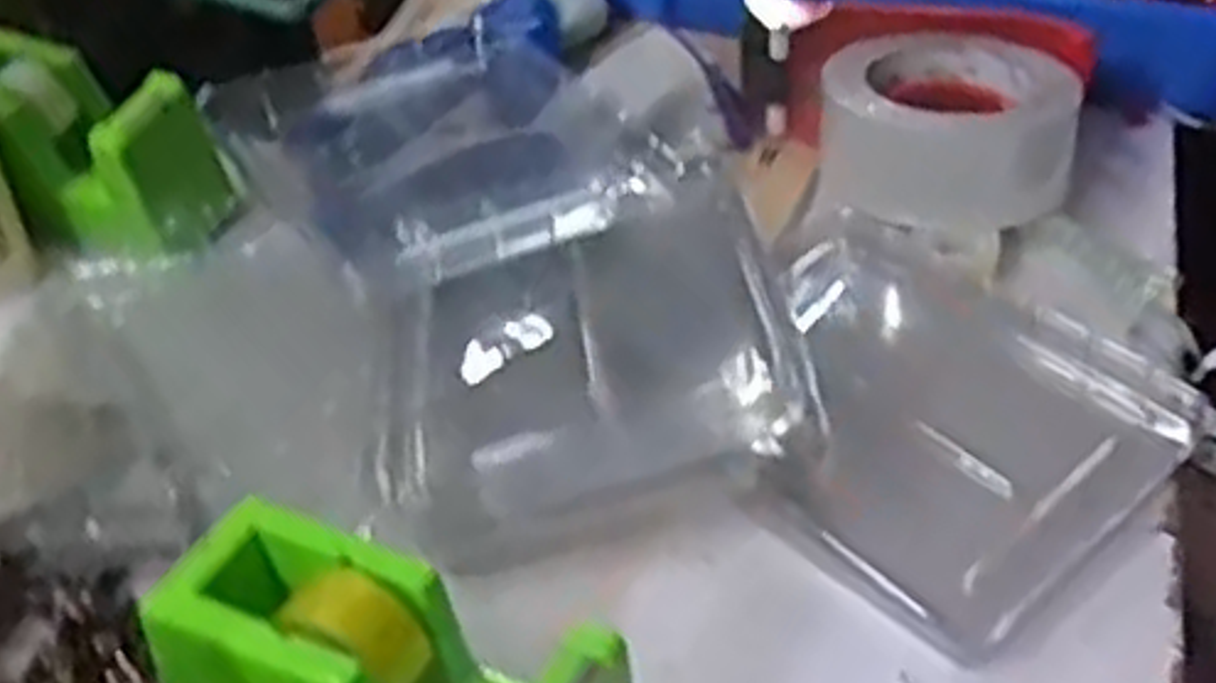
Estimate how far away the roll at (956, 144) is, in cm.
66.3
